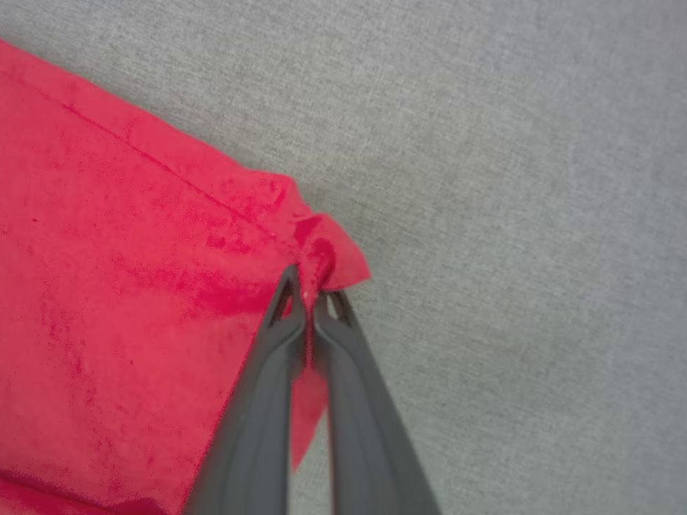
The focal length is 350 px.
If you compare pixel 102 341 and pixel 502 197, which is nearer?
pixel 102 341

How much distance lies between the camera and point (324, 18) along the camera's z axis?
0.150 meters

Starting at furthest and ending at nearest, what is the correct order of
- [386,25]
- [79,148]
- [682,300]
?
[682,300] > [386,25] > [79,148]

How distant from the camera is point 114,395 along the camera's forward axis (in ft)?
0.462

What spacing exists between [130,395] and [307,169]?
0.410 ft

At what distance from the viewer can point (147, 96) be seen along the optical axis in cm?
13.8

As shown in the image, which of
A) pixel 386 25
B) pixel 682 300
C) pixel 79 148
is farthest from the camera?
pixel 682 300

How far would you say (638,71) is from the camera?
0.177 m

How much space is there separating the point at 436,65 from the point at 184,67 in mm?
111

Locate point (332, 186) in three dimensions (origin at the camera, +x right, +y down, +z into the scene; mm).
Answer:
(-5, -31, 150)

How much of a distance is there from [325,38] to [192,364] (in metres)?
0.153

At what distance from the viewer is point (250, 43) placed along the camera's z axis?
145 millimetres

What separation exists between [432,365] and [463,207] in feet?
0.235

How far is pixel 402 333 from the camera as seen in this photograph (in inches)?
6.21

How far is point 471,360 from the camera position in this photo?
16.3cm

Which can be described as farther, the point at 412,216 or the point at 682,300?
the point at 682,300

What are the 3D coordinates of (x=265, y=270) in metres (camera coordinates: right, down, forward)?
(-0.033, 0.005, 0.143)

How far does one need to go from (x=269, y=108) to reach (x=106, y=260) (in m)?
0.095

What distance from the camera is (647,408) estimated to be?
18.0cm

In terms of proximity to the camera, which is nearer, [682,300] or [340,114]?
[340,114]

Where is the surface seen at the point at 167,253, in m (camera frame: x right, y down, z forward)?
(-0.075, -0.002, 0.141)

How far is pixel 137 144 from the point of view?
0.443 feet

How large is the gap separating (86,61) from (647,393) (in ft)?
0.986
